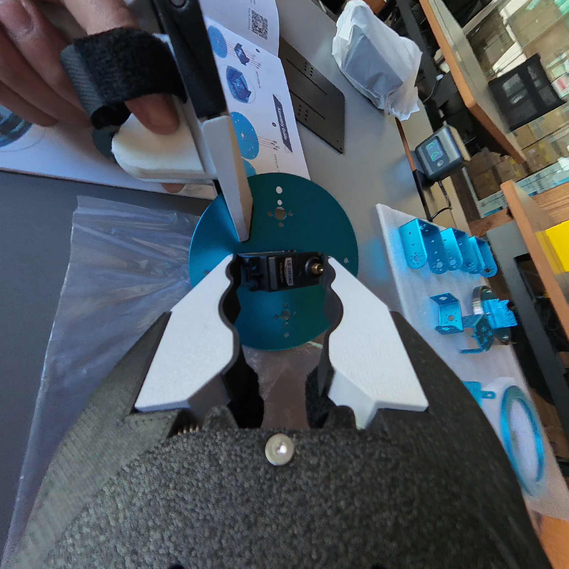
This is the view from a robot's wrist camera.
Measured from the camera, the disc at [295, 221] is 16.0 cm away.
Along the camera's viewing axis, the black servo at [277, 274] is 12.9 cm out.
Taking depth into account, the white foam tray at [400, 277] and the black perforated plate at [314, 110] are 23.6 cm apart.
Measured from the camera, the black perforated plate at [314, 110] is 30.4 cm away.
